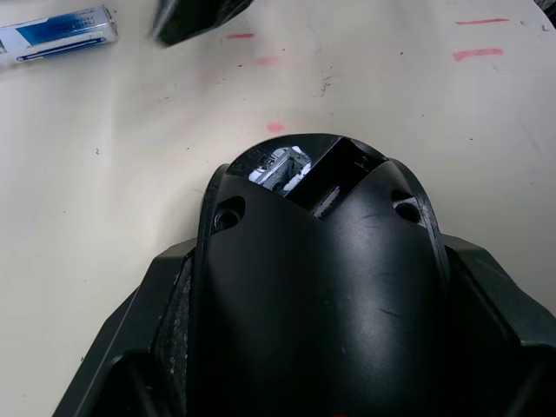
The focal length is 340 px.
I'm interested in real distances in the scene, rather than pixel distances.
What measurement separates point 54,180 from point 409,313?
127 millimetres

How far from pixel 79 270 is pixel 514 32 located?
196mm

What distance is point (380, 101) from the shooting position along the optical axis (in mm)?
132

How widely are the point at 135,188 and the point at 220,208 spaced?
5.0 centimetres

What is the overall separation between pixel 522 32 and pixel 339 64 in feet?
0.268

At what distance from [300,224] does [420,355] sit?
0.120 feet

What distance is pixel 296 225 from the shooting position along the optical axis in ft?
0.259

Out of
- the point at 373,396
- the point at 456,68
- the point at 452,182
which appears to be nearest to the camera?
the point at 373,396

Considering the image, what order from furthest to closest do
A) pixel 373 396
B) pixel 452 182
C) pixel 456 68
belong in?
pixel 456 68 > pixel 452 182 > pixel 373 396

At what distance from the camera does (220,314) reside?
7.0 centimetres

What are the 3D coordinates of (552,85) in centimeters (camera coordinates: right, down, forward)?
(10.7, -4.8, 13.0)

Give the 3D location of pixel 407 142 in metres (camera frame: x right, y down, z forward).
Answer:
(0.047, -0.024, 0.123)

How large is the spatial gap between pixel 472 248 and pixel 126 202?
0.107 meters

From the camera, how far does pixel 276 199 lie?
84mm

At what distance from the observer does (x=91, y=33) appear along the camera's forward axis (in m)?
0.148

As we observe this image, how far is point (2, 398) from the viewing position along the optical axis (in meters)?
0.093

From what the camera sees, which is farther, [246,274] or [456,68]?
[456,68]

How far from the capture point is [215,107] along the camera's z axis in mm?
135

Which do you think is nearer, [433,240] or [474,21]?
[433,240]

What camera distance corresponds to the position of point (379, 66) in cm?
14.0

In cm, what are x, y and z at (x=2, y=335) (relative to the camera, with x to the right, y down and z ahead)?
(-8.3, 3.8, 10.1)

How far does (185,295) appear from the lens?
7.4cm
